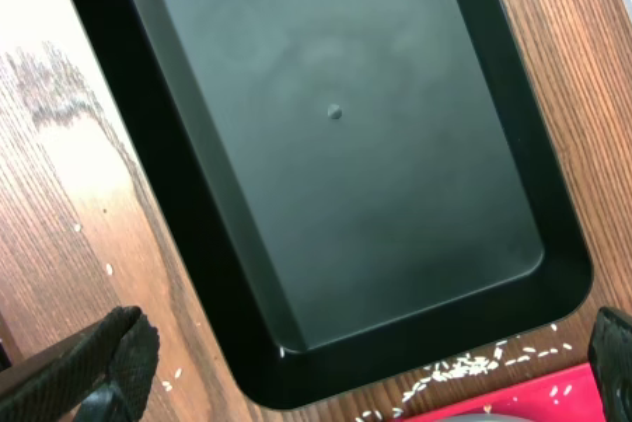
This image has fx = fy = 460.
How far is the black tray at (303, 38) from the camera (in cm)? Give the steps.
Physical size ≈ 19.3 cm
Opposite edges: (149, 175), (515, 45)
Size in pixels = √((515 - 149)² + (175 - 45)²) = 388 px
Distance from the camera = focal length · physical size / size in pixels = 460 · 19.3 / 388 = 22.9 cm
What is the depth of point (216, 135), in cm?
26.0
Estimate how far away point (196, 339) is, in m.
0.276
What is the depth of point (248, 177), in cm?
26.2
